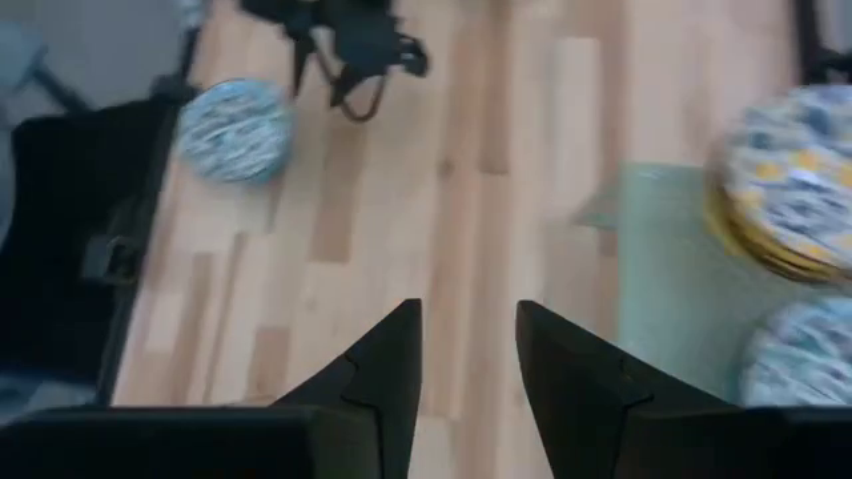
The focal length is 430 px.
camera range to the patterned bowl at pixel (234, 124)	49.2 centimeters
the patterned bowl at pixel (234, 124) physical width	11.8 centimeters
